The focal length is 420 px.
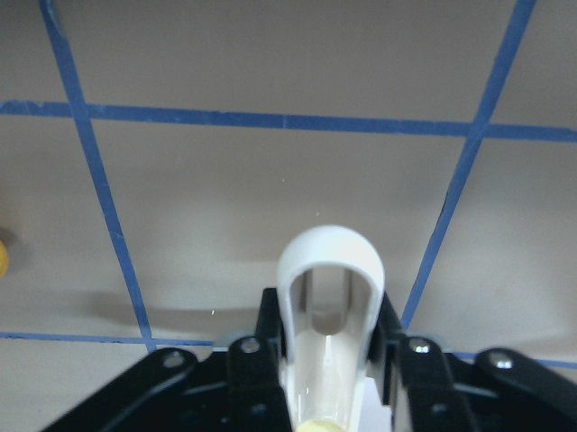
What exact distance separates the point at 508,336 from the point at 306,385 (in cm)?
29.0

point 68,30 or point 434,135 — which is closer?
point 68,30

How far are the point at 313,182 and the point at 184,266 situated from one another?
0.408ft

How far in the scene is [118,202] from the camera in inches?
11.38

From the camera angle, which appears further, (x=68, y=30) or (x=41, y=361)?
(x=41, y=361)

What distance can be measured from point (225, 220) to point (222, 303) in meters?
0.086

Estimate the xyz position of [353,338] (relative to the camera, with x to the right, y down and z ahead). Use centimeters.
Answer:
(2.1, 4.3, 14.5)

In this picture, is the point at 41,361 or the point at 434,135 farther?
the point at 41,361

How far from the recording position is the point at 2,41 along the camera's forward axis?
0.744ft

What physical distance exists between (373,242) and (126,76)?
0.198 m

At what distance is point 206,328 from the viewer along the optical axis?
0.363 m

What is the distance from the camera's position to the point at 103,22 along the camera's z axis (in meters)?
0.220

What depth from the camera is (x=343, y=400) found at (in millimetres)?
162

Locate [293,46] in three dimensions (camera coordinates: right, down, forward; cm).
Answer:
(0.1, -9.2, 22.6)

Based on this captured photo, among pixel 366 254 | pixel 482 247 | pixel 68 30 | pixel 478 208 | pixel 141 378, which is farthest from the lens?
pixel 482 247

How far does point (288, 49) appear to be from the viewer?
0.227 meters

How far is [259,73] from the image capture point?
0.772 ft

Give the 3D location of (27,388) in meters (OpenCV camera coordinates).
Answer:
(-0.270, 0.178, 0.423)

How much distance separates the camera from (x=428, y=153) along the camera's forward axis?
265 mm

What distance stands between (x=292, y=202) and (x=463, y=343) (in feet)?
0.732

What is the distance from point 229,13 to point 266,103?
0.052 m

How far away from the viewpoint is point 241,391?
87 mm

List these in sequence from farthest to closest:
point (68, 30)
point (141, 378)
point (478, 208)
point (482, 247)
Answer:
point (482, 247), point (478, 208), point (68, 30), point (141, 378)
